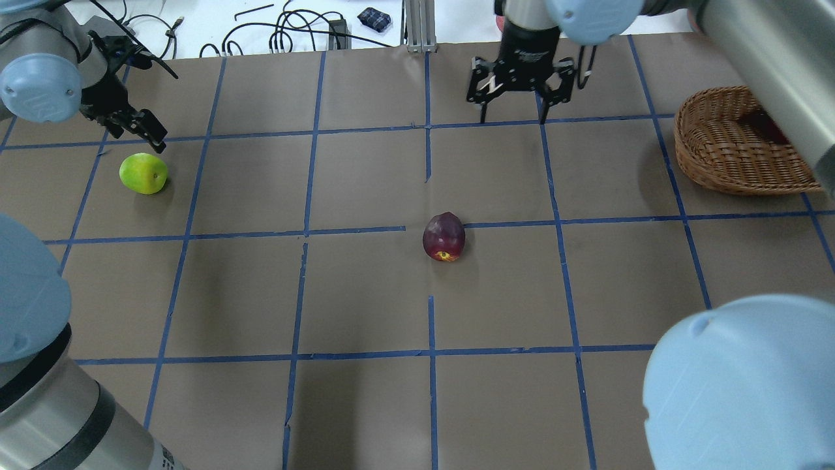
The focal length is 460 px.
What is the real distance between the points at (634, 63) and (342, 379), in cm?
91.5
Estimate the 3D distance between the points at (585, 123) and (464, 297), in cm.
46.2
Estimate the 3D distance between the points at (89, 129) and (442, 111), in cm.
80.4
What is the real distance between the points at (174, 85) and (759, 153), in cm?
127.7
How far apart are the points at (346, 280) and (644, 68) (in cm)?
79.9
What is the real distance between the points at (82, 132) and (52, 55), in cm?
60.5
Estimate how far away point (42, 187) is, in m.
0.98
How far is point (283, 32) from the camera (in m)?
1.18
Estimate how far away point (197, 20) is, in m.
1.28
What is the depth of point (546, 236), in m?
0.86
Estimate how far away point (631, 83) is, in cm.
99.5
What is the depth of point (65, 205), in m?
0.95
